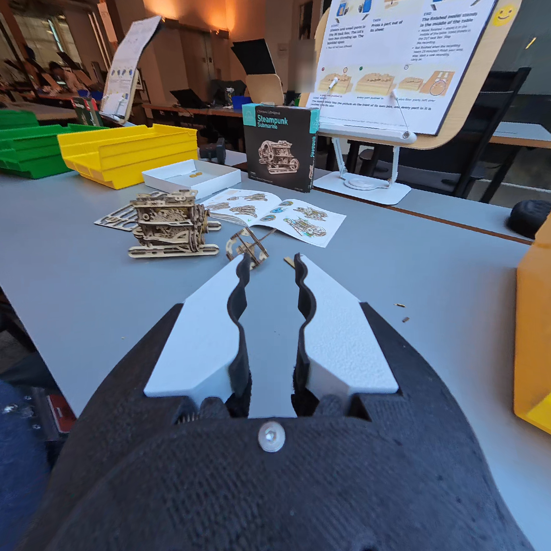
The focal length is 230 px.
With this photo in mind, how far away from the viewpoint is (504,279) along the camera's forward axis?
12.93 inches

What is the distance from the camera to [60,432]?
0.23 m

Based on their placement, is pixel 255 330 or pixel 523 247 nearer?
pixel 255 330

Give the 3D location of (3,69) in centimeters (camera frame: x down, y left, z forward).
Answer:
(-371.1, 490.4, 416.0)

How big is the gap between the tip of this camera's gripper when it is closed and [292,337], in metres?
0.13

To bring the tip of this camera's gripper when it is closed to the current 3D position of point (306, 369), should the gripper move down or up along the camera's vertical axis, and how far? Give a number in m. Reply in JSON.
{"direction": "down", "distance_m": 0.042}

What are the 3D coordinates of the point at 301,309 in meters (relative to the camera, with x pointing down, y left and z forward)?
(0.016, -0.012, 0.111)

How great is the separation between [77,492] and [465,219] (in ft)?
2.06

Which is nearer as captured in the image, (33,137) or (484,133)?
(33,137)

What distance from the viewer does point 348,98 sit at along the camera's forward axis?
48.5cm

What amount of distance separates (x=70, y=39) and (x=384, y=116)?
295.87 inches

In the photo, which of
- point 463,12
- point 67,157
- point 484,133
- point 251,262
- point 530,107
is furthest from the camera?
point 530,107

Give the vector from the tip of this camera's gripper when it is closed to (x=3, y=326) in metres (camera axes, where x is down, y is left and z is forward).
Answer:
(0.095, 0.436, 0.218)

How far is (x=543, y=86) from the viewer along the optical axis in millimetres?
2530

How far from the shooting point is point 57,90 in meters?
4.13

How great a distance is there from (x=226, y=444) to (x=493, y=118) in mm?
1419

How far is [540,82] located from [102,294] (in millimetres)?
4388

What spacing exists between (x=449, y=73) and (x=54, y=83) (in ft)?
20.74

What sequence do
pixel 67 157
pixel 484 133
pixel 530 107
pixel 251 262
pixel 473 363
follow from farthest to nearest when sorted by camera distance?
pixel 530 107, pixel 484 133, pixel 67 157, pixel 251 262, pixel 473 363

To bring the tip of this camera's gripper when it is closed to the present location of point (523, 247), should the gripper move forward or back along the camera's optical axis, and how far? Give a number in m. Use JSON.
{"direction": "forward", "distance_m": 0.240}

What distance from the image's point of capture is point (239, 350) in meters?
0.07

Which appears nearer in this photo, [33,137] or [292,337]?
[292,337]

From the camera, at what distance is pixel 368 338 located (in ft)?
0.26

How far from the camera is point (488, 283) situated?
1.049 ft

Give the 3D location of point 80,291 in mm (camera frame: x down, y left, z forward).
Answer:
(21, 254, 301)

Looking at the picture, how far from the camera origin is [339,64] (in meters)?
0.48

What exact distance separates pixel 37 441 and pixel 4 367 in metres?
1.17
